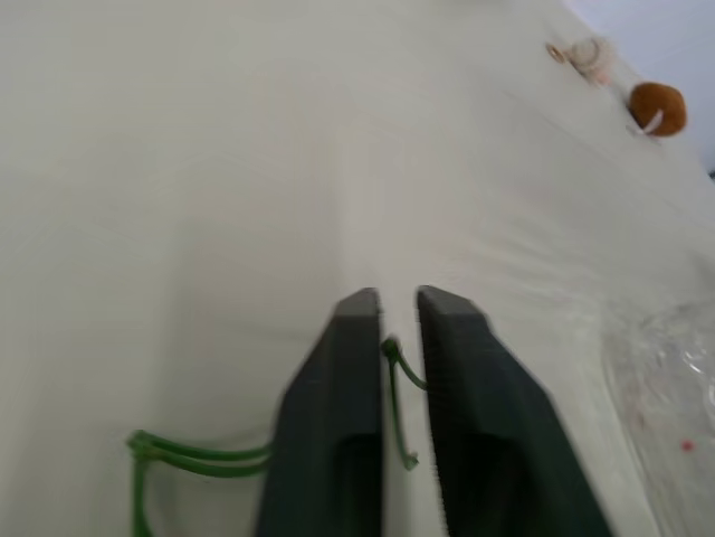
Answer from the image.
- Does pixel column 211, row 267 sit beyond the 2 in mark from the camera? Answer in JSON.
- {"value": true}
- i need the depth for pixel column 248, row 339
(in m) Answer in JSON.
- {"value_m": 0.113}
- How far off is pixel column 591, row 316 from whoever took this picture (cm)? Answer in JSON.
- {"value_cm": 23.9}
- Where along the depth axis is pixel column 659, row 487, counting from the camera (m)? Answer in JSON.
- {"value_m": 0.208}
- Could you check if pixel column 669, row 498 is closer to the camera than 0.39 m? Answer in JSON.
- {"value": true}
